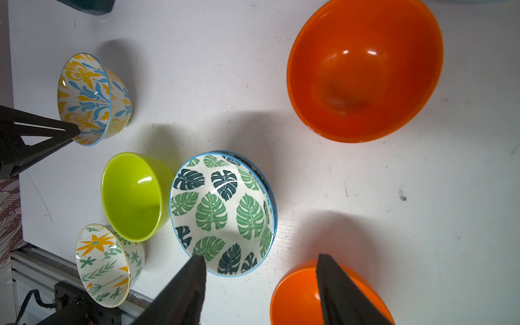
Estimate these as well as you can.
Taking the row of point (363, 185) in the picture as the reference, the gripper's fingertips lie below it.
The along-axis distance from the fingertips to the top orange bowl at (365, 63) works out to 6 inches.
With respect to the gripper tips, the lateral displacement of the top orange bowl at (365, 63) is 4 inches to the right.
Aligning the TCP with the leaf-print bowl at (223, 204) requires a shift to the left.
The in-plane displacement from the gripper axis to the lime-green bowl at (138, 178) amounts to 7 inches to the left and 2 inches down.
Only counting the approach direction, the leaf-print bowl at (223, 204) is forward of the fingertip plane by 5 inches.
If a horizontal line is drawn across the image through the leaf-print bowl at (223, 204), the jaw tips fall below it.
